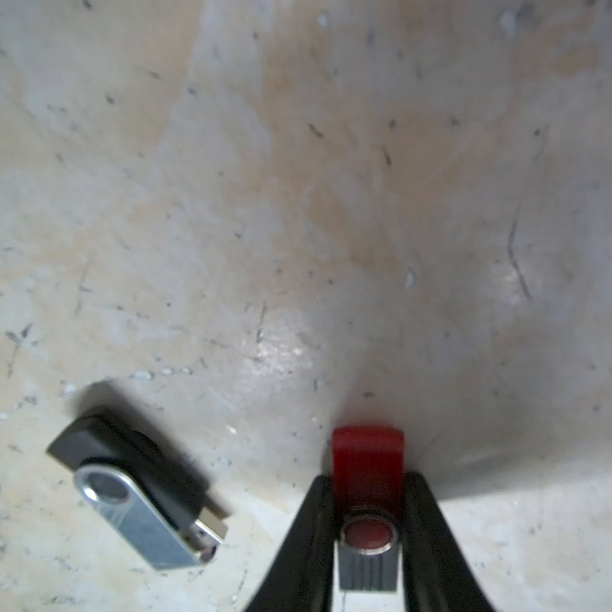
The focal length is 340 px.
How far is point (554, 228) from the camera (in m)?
0.063
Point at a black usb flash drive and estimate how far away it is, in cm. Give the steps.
Pixel: (140, 478)
Edges: (76, 420), (212, 558)
Span in pixels = sqrt((212 - 76)**2 + (558 - 420)**2) = 194 px
True span ~ 5.2 cm
Distance = focal length * true span / span in pixels = 340 * 5.2 / 194 = 9.1 cm
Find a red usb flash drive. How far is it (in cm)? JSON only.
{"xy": [366, 460], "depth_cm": 8.2}
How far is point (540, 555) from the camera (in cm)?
9.8
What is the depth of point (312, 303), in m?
0.073
